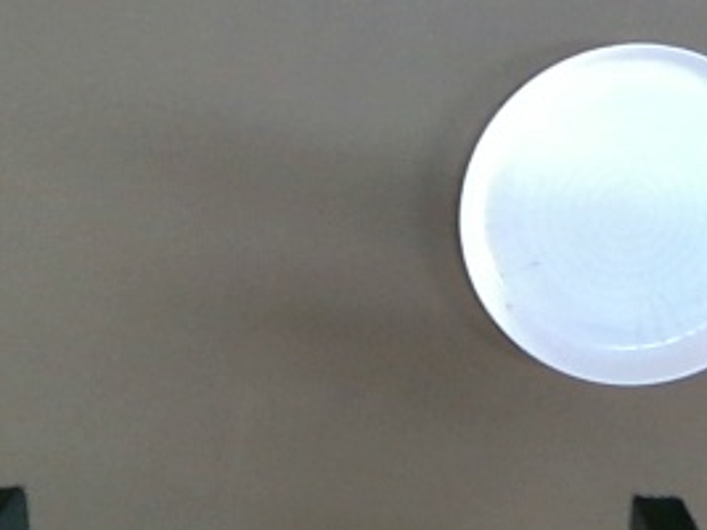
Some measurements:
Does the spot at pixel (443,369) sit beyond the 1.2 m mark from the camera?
Nope

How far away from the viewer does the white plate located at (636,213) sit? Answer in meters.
The camera is separated from the white plate located at (636,213) by 0.547 m.

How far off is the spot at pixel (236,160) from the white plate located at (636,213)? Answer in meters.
Taking depth into account, the white plate located at (636,213) and the spot at pixel (236,160) are 0.219 m apart.

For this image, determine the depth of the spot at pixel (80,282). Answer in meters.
Seen from the camera, the spot at pixel (80,282) lies at a depth of 0.588 m.

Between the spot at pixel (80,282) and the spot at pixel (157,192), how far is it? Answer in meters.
Straight-line distance, the spot at pixel (157,192) to the spot at pixel (80,282): 0.069 m.

